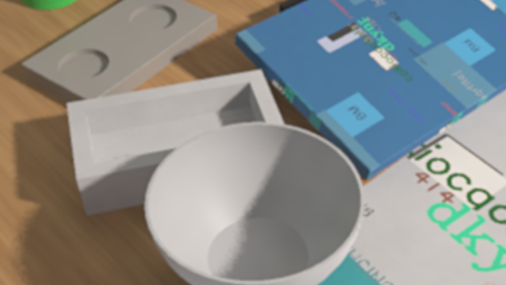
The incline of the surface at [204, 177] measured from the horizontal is 63 degrees.
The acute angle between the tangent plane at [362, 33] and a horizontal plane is 13 degrees.
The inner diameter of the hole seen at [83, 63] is 0.030 m.
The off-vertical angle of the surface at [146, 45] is 90 degrees.
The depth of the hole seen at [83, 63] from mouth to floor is 0.004 m.
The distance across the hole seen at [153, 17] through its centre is 0.030 m.
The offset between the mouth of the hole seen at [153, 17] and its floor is 0.004 m.
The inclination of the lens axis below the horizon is 43 degrees.
